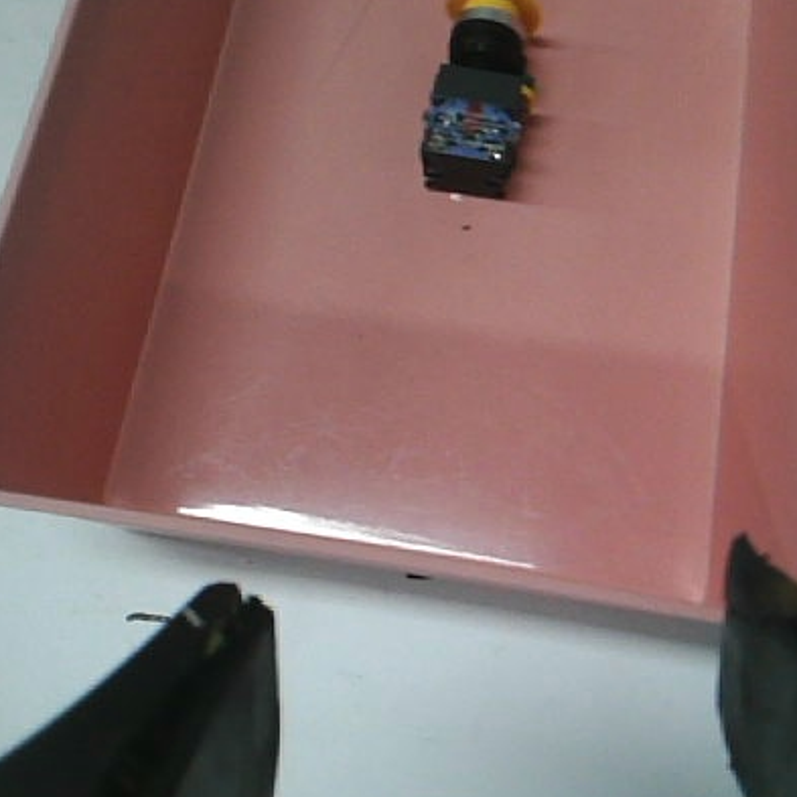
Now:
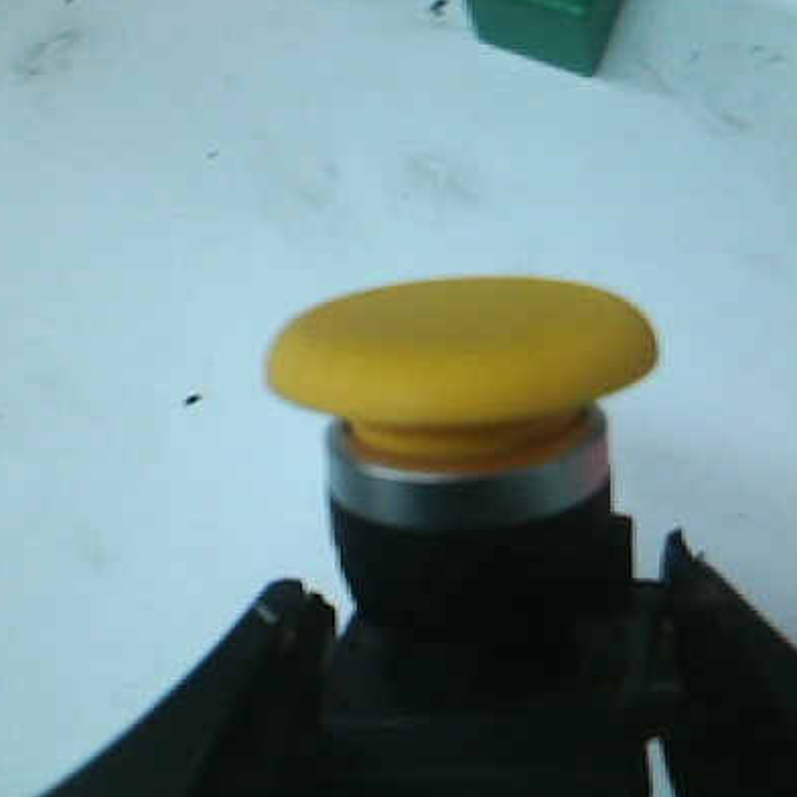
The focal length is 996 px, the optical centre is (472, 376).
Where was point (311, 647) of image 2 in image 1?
on the gripper
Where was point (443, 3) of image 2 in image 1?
out of view
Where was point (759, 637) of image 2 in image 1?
on the gripper
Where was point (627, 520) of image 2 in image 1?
on the gripper
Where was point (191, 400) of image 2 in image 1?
out of view
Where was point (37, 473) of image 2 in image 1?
out of view
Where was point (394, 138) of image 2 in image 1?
out of view
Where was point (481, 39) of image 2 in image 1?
out of view
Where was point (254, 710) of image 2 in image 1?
on the gripper
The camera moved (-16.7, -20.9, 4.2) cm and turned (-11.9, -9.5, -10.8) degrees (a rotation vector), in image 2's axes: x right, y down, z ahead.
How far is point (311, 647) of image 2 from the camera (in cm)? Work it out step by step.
In image 1: it moves with the camera, so can't triangulate
Estimated depth ≈ 10.4 cm
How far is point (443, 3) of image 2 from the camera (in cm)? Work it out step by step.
In image 1: out of view, so can't triangulate
Estimated depth ≈ 39.1 cm
